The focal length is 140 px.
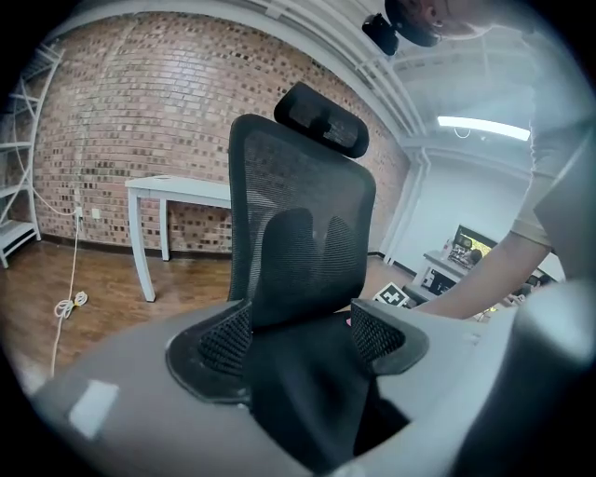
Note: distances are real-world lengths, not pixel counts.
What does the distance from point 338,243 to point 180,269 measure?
4.457 ft

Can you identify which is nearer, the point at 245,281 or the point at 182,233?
the point at 245,281

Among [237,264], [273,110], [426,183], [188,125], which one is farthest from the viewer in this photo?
[426,183]

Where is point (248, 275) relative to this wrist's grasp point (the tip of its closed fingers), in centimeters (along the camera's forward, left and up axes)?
(17.1, 11.4, -2.9)

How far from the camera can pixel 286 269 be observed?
12.95 inches

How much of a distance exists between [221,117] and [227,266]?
4.415 feet

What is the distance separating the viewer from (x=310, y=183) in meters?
0.360

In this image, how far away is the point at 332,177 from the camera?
39.7 cm

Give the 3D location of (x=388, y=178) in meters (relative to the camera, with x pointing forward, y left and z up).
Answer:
(2.234, -1.653, 1.059)

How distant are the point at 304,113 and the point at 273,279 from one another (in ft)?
1.532

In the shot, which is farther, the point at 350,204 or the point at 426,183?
the point at 426,183

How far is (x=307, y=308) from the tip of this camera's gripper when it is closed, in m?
0.322

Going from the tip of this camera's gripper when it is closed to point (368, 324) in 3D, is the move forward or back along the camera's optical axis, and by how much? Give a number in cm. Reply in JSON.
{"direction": "back", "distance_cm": 4.0}

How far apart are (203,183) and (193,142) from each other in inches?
15.54

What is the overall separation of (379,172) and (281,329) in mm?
2543

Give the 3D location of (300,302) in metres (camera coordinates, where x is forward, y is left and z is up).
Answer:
(0.365, -0.004, -0.182)

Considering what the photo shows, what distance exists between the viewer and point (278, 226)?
316 mm

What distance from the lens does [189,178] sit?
938 millimetres

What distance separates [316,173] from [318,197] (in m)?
0.067

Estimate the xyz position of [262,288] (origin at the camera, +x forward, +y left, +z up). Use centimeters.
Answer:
(30.1, 8.2, -11.8)

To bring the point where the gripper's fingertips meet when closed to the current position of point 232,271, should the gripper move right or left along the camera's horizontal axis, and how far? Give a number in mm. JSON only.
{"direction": "left", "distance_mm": 142}

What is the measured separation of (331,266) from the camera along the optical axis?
1.297 ft

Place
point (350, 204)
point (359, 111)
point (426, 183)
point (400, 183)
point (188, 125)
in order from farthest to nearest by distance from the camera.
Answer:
point (400, 183), point (426, 183), point (359, 111), point (188, 125), point (350, 204)

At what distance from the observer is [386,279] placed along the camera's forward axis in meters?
1.975

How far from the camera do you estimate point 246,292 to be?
27.9 centimetres

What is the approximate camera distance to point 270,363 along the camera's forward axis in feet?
0.849

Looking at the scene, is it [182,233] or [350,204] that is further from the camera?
[182,233]
